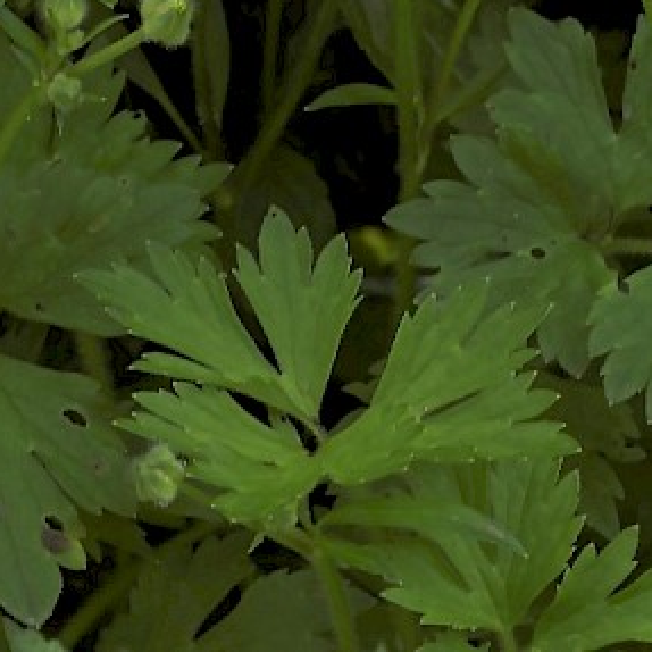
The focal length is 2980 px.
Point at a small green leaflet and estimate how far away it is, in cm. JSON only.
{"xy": [305, 337], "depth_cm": 32.1}
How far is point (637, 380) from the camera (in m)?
0.327
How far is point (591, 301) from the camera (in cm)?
33.7
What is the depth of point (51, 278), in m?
0.341
